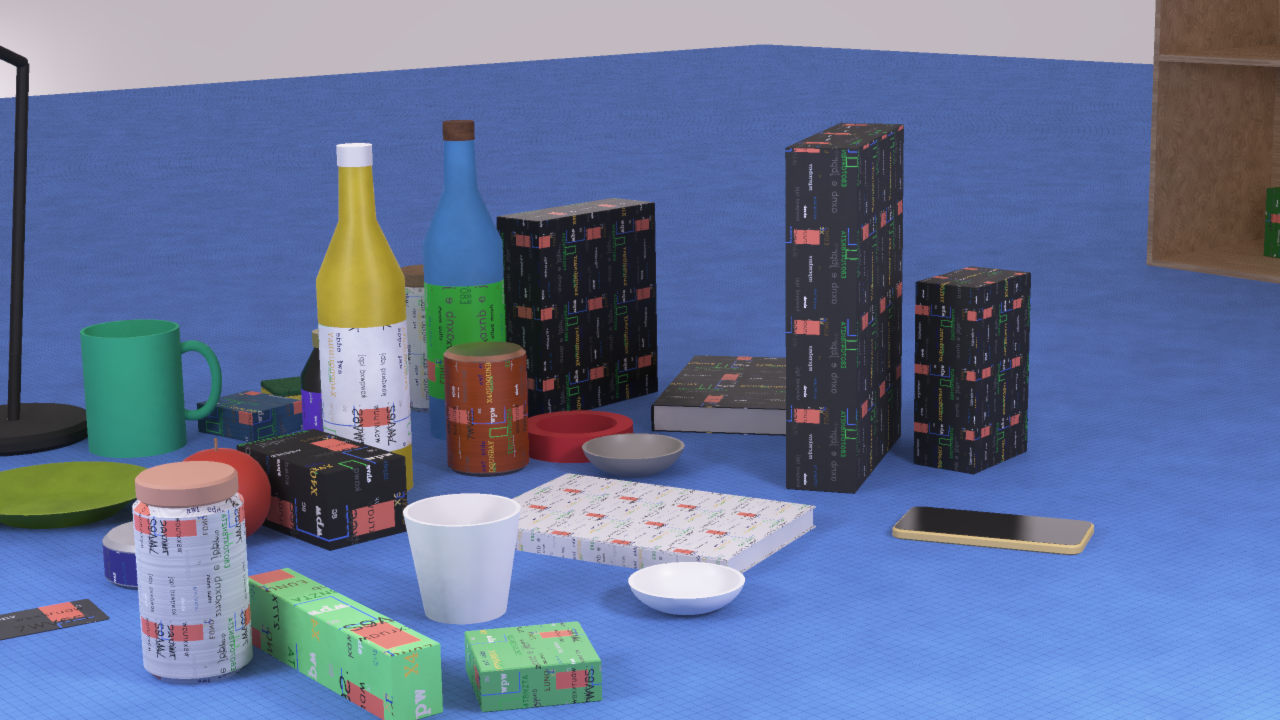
Of the cup at (463, 554) and the mug at (139, 387), nearest the camera position is the cup.
The picture puts the spot at (795, 291) at a depth of 1.75 m.
Seen from the camera, of the spot at (1120, 69) and the box at (971, 368) the further one is the spot at (1120, 69).
As for the spot at (1015, 348) and the spot at (1228, 74), the farther away is the spot at (1228, 74).
